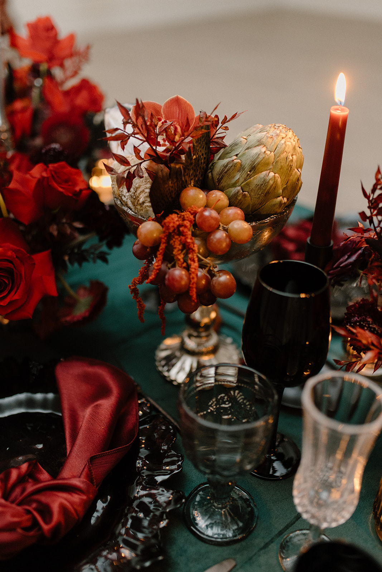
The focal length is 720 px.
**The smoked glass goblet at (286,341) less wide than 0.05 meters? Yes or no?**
no

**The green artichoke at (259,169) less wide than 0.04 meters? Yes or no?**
no

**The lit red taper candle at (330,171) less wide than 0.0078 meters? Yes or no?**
no

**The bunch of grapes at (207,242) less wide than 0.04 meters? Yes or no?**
no

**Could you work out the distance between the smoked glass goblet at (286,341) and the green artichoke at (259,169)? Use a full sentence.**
Taking depth into account, the smoked glass goblet at (286,341) and the green artichoke at (259,169) are 17.5 centimeters apart.

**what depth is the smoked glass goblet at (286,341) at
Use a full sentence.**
From where the picture was taken, the smoked glass goblet at (286,341) is about 64.8 centimeters away.

